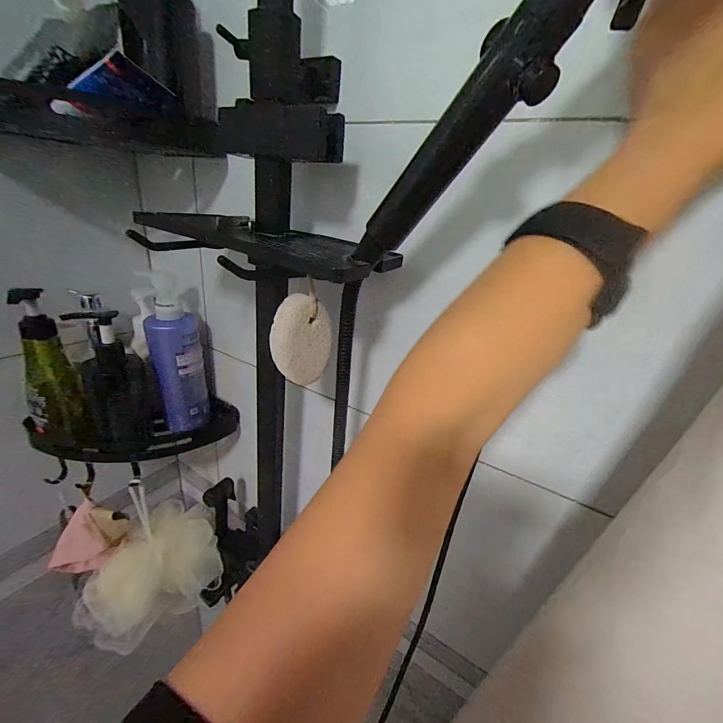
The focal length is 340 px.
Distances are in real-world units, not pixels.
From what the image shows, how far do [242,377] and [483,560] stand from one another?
17.24 inches

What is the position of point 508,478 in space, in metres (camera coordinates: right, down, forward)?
(0.153, 0.122, 0.359)

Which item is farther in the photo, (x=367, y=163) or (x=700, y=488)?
(x=367, y=163)

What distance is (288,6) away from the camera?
268 millimetres

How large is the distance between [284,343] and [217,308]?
28.6 cm

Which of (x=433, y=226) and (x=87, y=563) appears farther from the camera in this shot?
(x=87, y=563)

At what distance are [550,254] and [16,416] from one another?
60.4 centimetres

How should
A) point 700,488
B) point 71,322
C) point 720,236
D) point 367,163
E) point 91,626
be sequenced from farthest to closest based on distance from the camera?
1. point 91,626
2. point 71,322
3. point 367,163
4. point 720,236
5. point 700,488

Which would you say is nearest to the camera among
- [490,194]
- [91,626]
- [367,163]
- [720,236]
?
[720,236]

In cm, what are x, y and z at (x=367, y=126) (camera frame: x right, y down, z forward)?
(0.5, -21.5, 31.5)

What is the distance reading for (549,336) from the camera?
0.18m

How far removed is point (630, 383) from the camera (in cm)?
27.6

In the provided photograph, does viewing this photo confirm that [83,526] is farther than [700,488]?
Yes

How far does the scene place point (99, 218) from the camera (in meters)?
0.47

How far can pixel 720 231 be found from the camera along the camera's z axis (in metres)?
0.22

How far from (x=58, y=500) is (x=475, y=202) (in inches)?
24.14

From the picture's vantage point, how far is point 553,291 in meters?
0.17

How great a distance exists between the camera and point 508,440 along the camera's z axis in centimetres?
33.9

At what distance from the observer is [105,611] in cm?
47.6

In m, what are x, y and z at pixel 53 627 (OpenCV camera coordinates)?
(-0.394, 0.341, 0.442)

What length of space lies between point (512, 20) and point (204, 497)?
62.9cm

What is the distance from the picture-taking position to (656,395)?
0.879 ft

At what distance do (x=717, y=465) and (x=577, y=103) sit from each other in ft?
0.79
